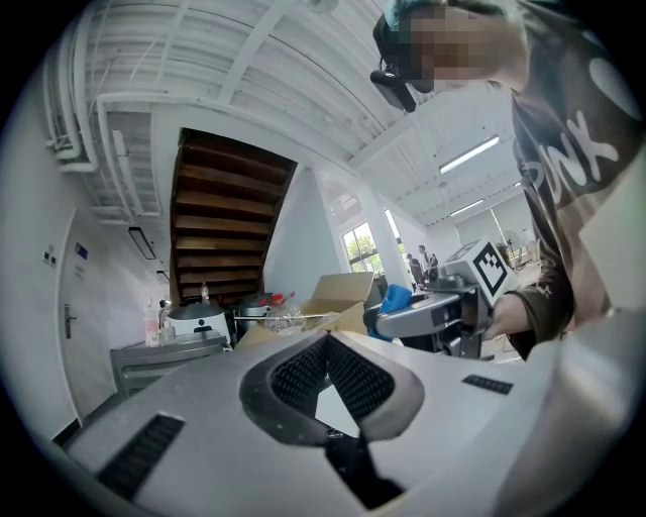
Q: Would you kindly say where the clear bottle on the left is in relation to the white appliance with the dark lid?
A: Next to it, on its left
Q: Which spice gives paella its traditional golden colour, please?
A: Saffron
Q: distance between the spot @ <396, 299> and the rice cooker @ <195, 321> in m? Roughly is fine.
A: 1.4 metres
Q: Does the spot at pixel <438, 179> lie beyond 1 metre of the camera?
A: yes
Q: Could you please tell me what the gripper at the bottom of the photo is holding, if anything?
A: The gripper does not appear to be holding anything.
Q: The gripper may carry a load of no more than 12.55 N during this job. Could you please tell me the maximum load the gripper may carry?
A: 12.55 N
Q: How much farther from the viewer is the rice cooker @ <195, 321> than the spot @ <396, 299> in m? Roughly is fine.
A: 0.8 metres
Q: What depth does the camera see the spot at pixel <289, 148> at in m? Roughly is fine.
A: 1.3 metres
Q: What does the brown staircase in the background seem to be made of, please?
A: Wood
